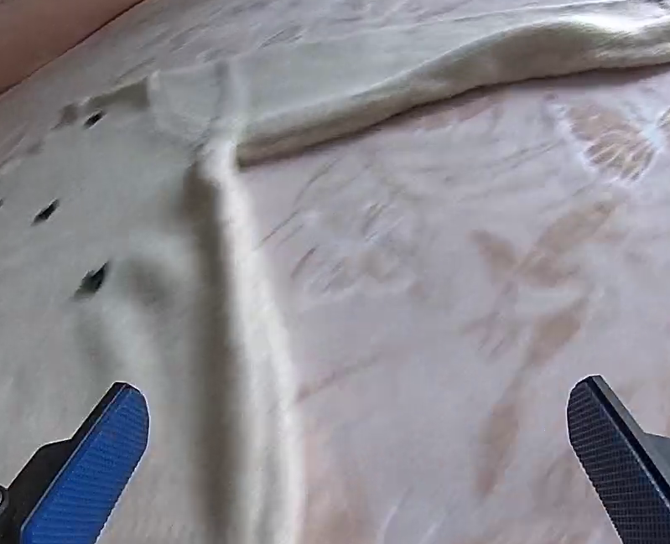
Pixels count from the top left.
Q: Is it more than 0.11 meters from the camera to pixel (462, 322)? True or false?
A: true
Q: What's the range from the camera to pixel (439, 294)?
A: 0.212 meters
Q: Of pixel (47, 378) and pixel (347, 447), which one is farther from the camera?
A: pixel (47, 378)
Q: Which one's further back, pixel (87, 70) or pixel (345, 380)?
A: pixel (87, 70)
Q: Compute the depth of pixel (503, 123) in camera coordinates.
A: 0.273 meters
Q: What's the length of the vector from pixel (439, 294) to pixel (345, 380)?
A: 0.053 meters
